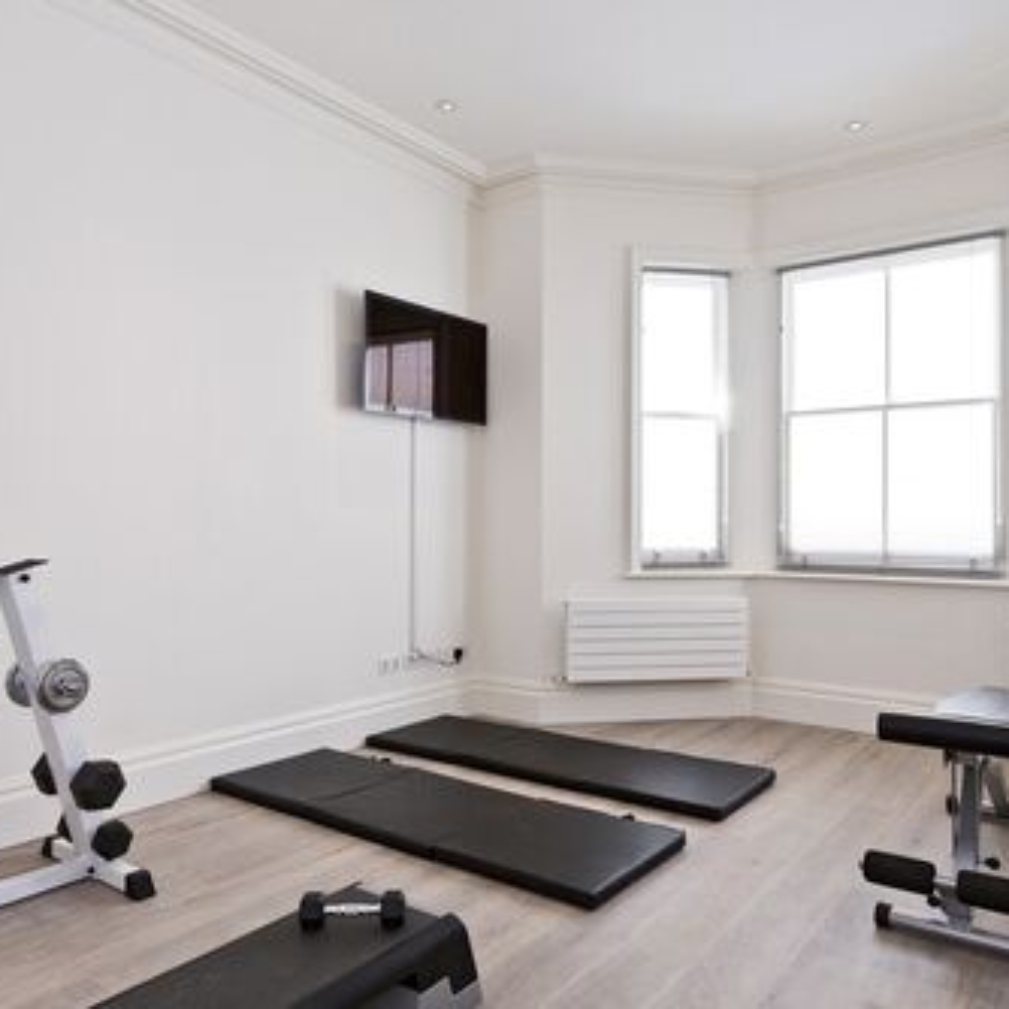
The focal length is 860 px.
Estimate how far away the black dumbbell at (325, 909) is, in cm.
201.0
